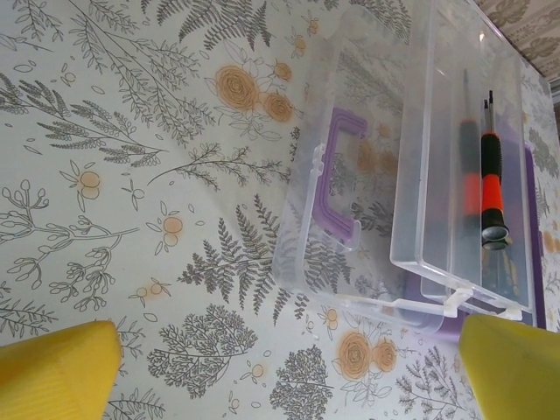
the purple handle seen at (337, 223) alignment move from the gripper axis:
Right: 46 millimeters and down: 71 millimeters
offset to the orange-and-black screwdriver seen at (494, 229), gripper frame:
Right: 137 millimeters, down: 36 millimeters and forward: 126 millimeters
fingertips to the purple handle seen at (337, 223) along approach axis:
199 millimeters
